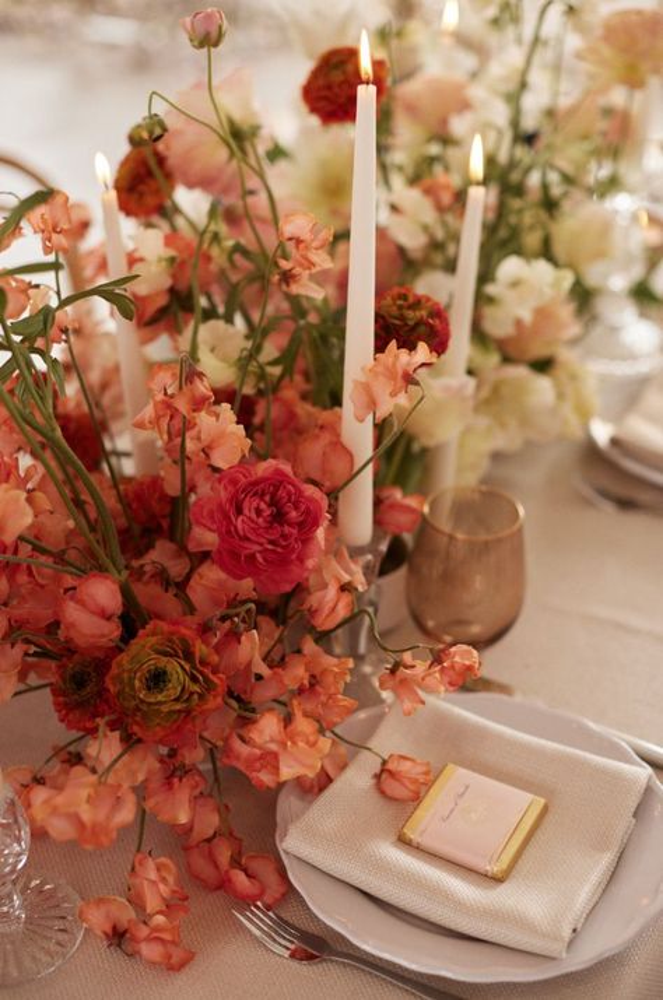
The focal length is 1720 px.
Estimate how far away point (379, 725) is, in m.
0.98
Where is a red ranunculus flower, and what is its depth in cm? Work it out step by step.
Location: (265, 525)
Endpoints: (227, 470), (302, 579)
Apparent span = √((302 − 227)² + (579 − 470)²) = 132 px
Physical span ≈ 6.6 cm
Distance = focal length × physical span / apparent span = 1720 × 6.6 / 132 = 86.0 cm
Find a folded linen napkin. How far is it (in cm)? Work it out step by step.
Location: (451, 887)
Endpoints: (300, 817), (624, 842)
Apparent span = √((624 − 300)² + (842 − 817)²) = 325 px
Physical span ≈ 17.2 cm
Distance = focal length × physical span / apparent span = 1720 × 17.2 / 325 = 91.0 cm
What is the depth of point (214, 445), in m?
0.88
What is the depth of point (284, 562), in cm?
86.6
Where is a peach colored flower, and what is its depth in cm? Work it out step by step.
Location: (203, 141)
Endpoints: (192, 186), (234, 70)
Apparent span = √((234 − 192)² + (186 − 70)²) = 123 px
Physical span ≈ 7.6 cm
Distance = focal length × physical span / apparent span = 1720 × 7.6 / 123 = 106.3 cm
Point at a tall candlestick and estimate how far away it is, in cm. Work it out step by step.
Location: (360, 316)
Endpoints: (355, 543), (364, 31)
Apparent span = √((364 − 355)² + (543 − 31)²) = 512 px
Physical span ≈ 27.1 cm
Distance = focal length × physical span / apparent span = 1720 × 27.1 / 512 = 91.0 cm
